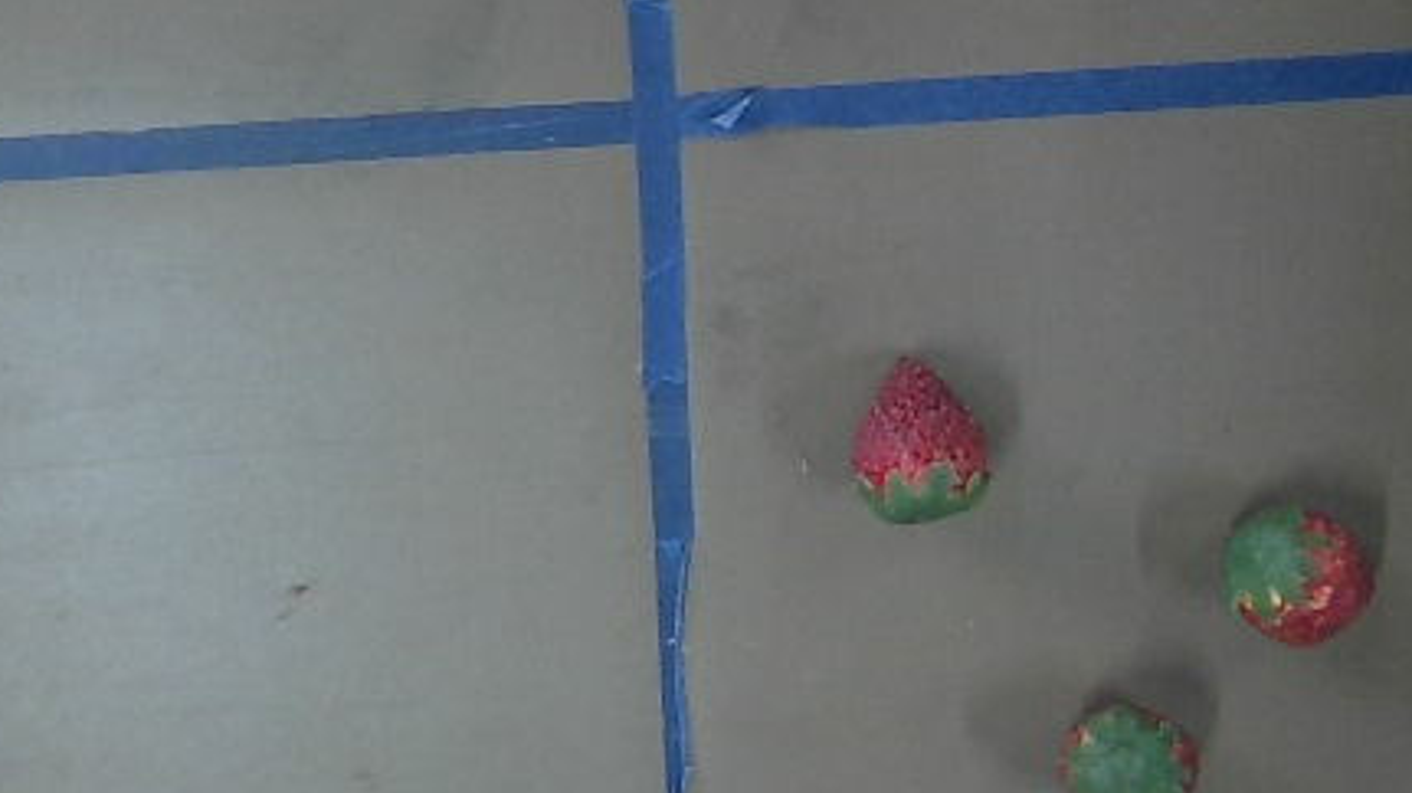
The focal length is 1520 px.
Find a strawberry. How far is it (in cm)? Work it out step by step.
Position in the image: (915, 453)
Edge pixels: (868, 406), (968, 506)
Size in the image = √((968 − 868)² + (506 − 406)²) = 141 px
True size ≈ 3.1 cm
Depth = focal length × true size ÷ size in the image = 1520 × 3.1 ÷ 141 = 33.4 cm
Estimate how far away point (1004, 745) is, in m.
0.383
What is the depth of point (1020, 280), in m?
0.352
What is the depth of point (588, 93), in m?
0.341
